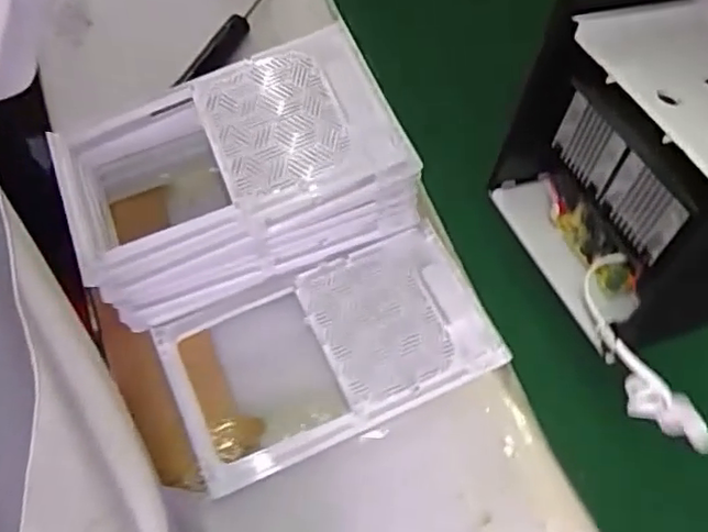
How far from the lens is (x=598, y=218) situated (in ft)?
1.91

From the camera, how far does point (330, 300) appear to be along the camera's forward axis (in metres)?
0.80

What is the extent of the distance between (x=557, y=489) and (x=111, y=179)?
2.007 ft

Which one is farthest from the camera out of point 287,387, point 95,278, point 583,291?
point 287,387

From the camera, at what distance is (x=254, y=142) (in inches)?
28.84

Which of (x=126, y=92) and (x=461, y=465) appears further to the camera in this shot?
(x=126, y=92)

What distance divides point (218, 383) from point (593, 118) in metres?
0.47

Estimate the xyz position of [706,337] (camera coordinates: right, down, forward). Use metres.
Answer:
(0.477, 0.098, 0.942)

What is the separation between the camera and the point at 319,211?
0.73 metres

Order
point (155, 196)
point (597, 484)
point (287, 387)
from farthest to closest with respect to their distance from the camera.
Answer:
point (597, 484) → point (155, 196) → point (287, 387)

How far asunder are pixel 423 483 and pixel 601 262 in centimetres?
29.4

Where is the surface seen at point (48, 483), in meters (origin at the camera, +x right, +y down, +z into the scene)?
(-0.122, 0.087, 0.278)

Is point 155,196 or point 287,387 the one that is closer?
point 287,387

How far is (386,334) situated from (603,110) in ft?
1.16

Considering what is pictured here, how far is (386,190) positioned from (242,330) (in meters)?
0.23

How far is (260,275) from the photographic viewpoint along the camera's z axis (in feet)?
2.57

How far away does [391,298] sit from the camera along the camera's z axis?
2.631ft

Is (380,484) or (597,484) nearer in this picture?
(380,484)

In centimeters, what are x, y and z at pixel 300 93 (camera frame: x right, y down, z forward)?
(-5.8, -18.6, 75.2)

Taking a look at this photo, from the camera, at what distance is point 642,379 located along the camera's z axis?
0.56m

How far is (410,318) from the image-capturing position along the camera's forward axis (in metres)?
0.79

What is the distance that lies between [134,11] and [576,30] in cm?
79.1

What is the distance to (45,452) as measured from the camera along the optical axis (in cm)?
28.1
